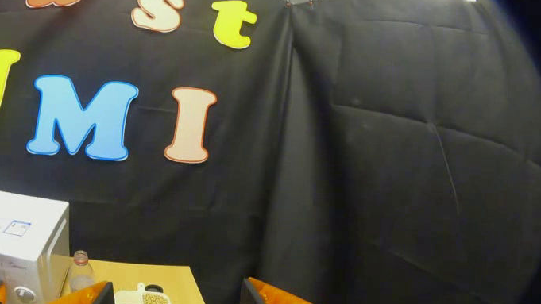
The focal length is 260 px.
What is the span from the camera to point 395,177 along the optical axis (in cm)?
69.1

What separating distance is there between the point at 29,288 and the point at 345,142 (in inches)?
36.91

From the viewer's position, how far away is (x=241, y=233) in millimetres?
1030

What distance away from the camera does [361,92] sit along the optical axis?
0.80 meters

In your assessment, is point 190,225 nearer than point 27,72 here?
No

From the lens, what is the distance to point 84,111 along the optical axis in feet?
2.13

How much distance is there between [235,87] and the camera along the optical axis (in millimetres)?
980

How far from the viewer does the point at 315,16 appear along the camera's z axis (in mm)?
989

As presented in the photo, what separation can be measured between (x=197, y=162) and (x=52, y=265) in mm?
634

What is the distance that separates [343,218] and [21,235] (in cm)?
86.4

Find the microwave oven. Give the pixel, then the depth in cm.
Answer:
(1, 237), 24.2 cm

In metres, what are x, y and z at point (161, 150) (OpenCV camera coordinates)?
(-0.370, -0.010, 0.817)

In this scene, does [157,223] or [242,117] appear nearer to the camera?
[157,223]

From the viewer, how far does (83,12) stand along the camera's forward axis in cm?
59.1

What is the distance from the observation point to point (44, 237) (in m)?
0.32

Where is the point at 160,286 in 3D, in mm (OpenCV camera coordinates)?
(-290, 444, 587)

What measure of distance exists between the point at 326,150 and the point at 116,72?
76.7cm

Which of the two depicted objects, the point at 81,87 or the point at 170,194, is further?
the point at 170,194
